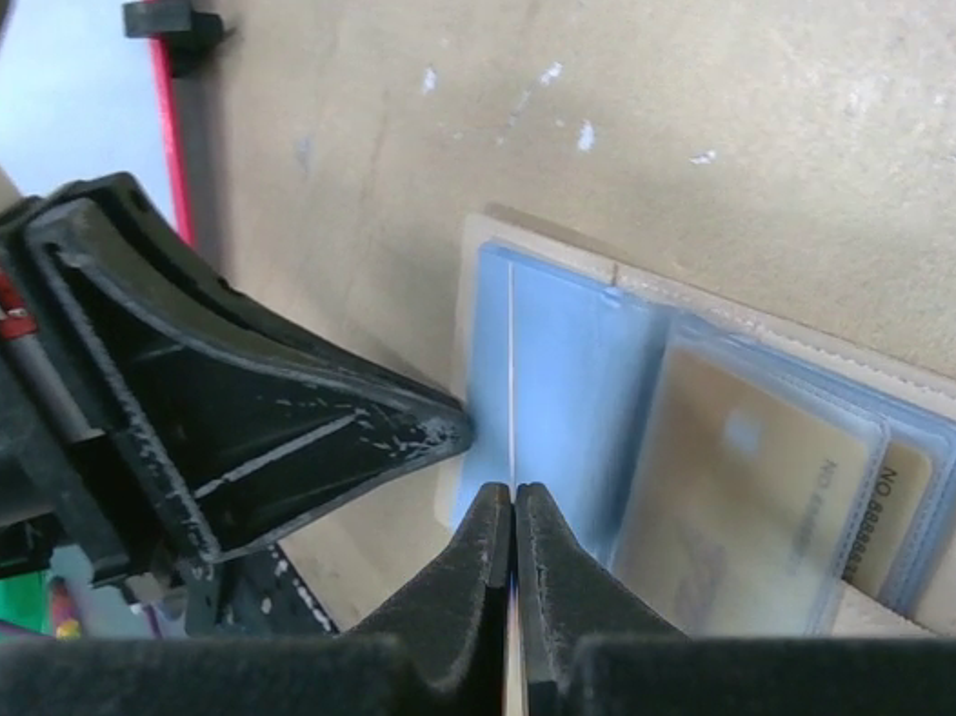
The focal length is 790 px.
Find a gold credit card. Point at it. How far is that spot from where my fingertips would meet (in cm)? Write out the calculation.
Where the fingertips would meet: pixel (513, 497), depth ≈ 15.0 cm
Gold credit card: pixel (760, 457), depth ≈ 17.2 cm
Forward = object depth - fingertip depth = 17.2 - 15.0 = 2.2 cm
Right of the fingertips ≈ 5.4 cm
Down from the fingertips ≈ -0.6 cm
Distance = √(forward² + right² + down²) = √(2.2² + 5.4² + (-0.6)²) = 5.9 cm
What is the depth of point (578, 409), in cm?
21.0
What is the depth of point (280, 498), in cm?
22.8
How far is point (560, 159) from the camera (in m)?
0.208
